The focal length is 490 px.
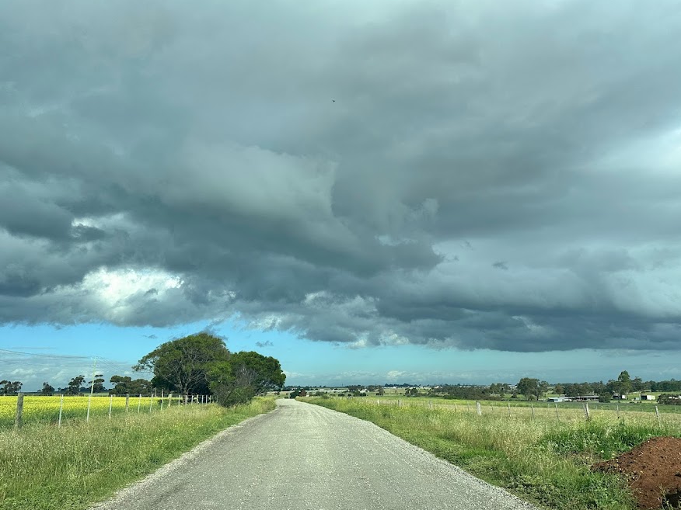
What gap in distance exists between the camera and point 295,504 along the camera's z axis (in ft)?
28.1

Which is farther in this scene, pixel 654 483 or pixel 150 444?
pixel 150 444

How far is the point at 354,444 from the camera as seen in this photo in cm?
1868

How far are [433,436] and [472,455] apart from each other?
256 inches

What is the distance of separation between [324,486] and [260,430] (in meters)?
15.7

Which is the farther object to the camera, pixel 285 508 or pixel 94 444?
pixel 94 444

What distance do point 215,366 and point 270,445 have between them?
3720 cm

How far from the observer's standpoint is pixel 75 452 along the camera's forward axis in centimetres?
1237

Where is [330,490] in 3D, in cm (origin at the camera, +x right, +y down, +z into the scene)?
(-20, 480, 982)

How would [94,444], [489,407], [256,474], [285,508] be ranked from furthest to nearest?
1. [489,407]
2. [94,444]
3. [256,474]
4. [285,508]

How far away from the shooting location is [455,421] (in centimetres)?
2386

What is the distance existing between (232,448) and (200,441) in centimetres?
276

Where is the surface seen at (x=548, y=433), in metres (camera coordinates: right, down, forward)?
(7.61, 6.59, 17.70)

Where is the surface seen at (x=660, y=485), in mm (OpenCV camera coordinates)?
(6089, 4419, 9150)

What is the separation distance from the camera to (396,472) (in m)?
12.2

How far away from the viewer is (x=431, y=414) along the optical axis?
30921 mm

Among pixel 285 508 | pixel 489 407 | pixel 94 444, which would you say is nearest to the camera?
pixel 285 508

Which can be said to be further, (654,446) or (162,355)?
(162,355)

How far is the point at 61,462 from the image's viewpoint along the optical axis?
11.4m

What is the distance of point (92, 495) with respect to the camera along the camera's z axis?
30.2 ft

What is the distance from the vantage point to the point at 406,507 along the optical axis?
8470mm

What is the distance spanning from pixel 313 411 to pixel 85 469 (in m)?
43.1

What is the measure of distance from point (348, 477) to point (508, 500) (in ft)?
12.4
